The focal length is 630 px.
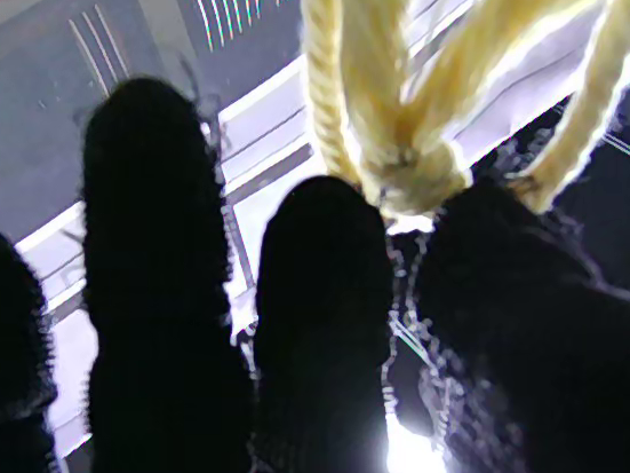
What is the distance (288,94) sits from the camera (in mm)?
633

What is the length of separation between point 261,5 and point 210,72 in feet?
0.227

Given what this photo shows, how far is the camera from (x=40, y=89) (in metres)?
0.469

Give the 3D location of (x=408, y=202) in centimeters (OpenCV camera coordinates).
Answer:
(1.5, -0.5, 10.6)

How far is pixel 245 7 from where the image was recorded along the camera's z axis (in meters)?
0.541

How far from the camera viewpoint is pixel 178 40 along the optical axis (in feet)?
1.714

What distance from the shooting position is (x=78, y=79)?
48.5 centimetres

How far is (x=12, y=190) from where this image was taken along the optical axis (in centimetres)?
50.1

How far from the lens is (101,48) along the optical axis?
48.5 centimetres

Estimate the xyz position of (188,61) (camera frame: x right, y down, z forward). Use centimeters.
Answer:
(-10.9, -14.6, 53.8)

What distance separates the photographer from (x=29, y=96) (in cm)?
46.7

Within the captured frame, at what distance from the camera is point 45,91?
472 millimetres

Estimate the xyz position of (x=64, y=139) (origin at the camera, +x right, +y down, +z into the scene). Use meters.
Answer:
(-0.207, -0.079, 0.508)

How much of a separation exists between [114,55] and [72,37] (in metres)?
0.038
